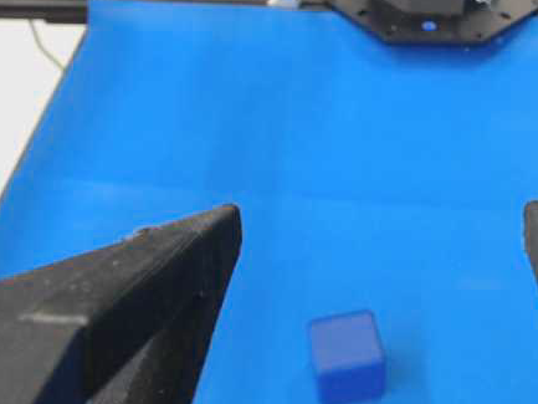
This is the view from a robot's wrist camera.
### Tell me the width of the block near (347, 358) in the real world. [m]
Something like 0.040 metres.

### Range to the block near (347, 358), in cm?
About 45.6 centimetres from the camera.

